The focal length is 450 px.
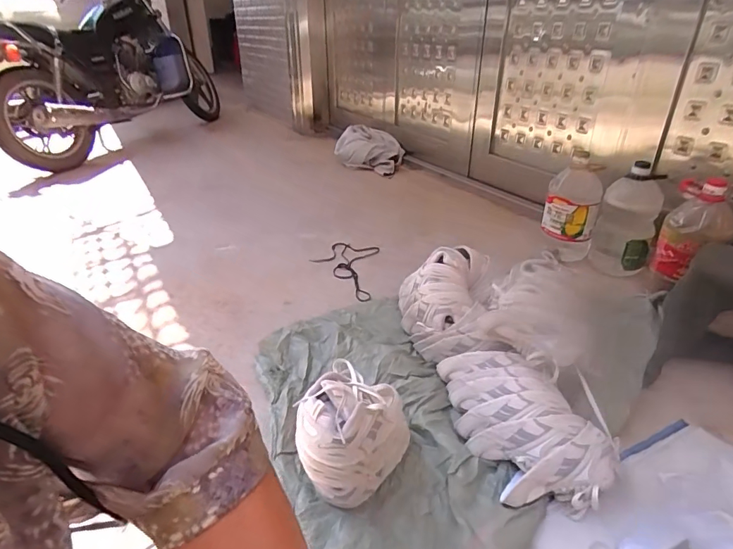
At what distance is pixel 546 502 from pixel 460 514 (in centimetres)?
15.4

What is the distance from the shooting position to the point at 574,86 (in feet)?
5.333

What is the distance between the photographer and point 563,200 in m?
1.389

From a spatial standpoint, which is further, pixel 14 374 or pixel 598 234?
pixel 598 234

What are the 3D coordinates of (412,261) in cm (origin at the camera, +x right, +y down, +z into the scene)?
(15.3, -4.3, 150.1)

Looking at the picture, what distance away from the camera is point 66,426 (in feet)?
0.709

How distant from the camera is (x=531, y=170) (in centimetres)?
174.7

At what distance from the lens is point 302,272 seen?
1560 millimetres

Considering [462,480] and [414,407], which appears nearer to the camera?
[462,480]

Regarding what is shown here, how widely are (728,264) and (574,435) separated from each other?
57.5cm

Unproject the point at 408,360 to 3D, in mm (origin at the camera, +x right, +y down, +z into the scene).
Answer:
(95, 196, 1024)

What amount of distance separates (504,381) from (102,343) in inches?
30.65

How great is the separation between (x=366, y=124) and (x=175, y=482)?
258.6 centimetres

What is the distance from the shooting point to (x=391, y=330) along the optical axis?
118.6cm

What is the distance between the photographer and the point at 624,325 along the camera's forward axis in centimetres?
104.6

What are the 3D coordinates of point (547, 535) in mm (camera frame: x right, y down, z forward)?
(297, 429, 743)

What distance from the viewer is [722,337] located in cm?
103.6

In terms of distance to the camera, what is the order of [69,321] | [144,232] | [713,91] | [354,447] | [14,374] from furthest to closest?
1. [144,232]
2. [713,91]
3. [354,447]
4. [69,321]
5. [14,374]

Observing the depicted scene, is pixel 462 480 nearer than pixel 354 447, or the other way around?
pixel 354 447

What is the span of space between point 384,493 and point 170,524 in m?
0.647

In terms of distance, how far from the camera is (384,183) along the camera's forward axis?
2330 millimetres

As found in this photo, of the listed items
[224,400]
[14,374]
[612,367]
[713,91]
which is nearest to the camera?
[14,374]

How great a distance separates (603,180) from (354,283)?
0.811 metres
